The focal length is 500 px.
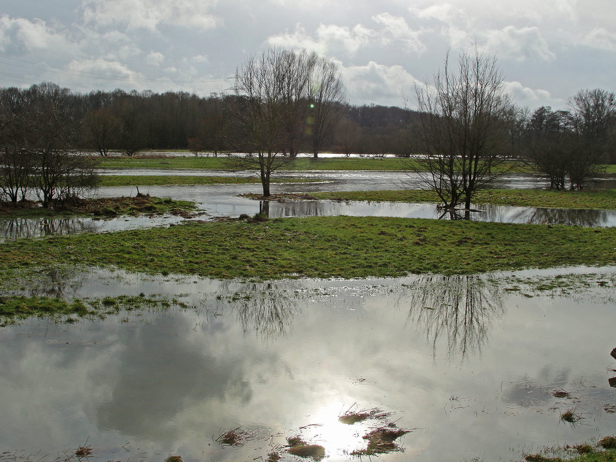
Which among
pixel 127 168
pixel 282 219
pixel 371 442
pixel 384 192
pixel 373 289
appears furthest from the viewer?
pixel 127 168

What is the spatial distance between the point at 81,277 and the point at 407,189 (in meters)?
26.5

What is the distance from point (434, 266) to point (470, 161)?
13.2 metres

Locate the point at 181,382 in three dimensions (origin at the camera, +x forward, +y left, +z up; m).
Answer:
(6.97, 1.75, -2.10)

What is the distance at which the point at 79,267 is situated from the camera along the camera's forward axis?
12.5m

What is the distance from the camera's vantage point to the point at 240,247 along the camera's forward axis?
15.0 m

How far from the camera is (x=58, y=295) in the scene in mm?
10185

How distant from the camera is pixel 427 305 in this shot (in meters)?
10.5

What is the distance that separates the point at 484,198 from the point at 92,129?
57.8 meters

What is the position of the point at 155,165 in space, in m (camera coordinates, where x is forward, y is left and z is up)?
(54.97, 16.66, 7.20)

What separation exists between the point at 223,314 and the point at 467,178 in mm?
21806

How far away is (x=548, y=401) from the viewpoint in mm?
6676

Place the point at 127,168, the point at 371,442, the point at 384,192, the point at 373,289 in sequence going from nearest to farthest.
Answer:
1. the point at 371,442
2. the point at 373,289
3. the point at 384,192
4. the point at 127,168

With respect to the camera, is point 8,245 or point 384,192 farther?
point 384,192

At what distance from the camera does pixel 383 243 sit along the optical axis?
16.2 m

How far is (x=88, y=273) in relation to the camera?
11975mm

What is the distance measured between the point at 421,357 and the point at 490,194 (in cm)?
2911

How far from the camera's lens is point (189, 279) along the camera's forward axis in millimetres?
11841

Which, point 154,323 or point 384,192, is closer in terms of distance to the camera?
point 154,323

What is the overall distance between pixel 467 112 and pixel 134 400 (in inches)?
889

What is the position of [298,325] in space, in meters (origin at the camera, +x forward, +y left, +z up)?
(9.22, 0.16, -1.73)

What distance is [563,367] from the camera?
7.74 m

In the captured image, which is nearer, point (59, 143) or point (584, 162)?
point (59, 143)
